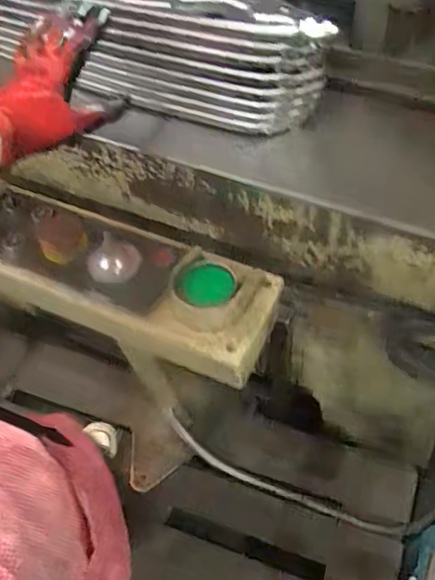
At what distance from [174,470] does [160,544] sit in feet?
0.558

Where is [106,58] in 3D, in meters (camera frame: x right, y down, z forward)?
(-0.127, -0.267, 0.646)

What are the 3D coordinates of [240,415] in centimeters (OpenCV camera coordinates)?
(6.1, 32.4, 137.2)

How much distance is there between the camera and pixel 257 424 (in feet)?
4.479

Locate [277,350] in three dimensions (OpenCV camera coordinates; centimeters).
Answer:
(12.3, 12.4, 108.6)

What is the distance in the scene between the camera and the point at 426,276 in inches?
24.18

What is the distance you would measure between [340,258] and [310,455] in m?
0.816

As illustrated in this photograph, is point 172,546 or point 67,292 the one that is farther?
point 172,546

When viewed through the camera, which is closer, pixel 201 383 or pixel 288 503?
pixel 288 503

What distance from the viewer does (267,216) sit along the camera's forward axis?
0.645 meters

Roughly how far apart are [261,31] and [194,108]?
12.4 centimetres

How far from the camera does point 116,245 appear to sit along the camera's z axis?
0.745m

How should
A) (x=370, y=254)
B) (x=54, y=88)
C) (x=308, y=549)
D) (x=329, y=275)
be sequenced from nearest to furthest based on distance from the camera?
(x=54, y=88), (x=370, y=254), (x=329, y=275), (x=308, y=549)

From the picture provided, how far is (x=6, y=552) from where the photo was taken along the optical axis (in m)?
0.355

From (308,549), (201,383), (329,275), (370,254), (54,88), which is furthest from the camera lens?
(201,383)

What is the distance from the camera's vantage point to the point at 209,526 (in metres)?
1.266

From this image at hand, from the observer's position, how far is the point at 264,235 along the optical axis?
0.676m

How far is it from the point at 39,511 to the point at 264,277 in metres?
0.389

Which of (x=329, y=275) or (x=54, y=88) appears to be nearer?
(x=54, y=88)

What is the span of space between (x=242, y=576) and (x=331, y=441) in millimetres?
381

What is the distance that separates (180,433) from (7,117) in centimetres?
99.0

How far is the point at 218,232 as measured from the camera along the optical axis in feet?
2.371

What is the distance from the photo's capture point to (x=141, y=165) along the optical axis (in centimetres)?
67.0
